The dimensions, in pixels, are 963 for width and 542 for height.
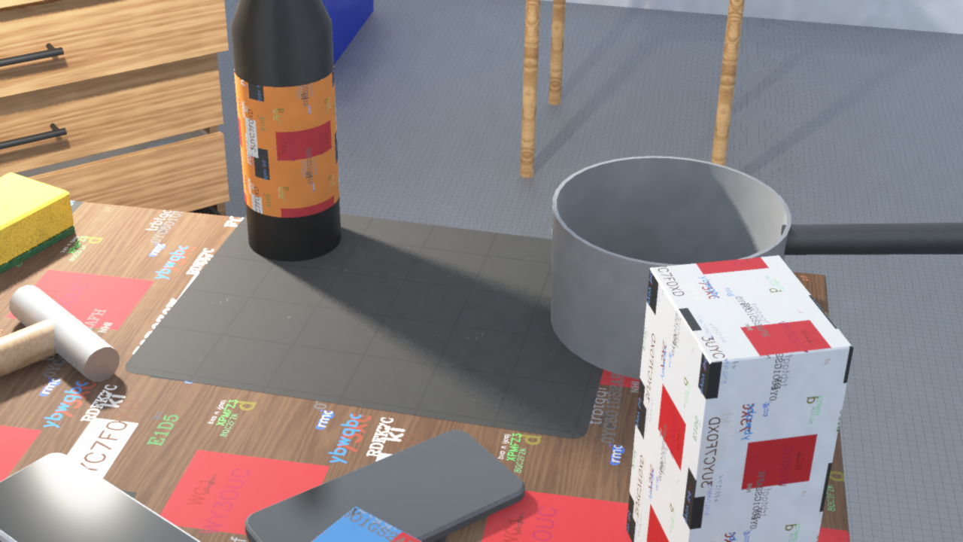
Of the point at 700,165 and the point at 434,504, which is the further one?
the point at 700,165

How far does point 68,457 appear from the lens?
84.5 centimetres

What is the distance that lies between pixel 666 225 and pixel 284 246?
0.30m

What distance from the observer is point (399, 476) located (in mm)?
834

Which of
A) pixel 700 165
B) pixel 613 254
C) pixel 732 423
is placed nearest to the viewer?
pixel 732 423

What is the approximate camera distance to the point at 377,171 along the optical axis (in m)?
2.75

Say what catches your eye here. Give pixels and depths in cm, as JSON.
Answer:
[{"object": "phone", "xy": [401, 493], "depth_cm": 82.0}, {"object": "hammer", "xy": [53, 338], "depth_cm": 94.2}]

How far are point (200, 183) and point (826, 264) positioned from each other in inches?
44.23

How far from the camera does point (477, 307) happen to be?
3.348 feet

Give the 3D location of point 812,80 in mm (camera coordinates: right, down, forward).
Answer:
(791, -455, 3202)

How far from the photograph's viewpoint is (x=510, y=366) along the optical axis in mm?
953

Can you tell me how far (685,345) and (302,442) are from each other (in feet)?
1.01

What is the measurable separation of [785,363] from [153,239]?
0.62m

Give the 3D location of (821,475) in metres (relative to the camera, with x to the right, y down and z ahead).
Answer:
(0.175, 0.105, 0.690)

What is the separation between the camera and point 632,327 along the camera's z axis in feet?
3.02

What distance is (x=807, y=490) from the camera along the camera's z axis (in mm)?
693

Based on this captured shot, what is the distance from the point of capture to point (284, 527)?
792 millimetres

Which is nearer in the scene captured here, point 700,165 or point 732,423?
point 732,423
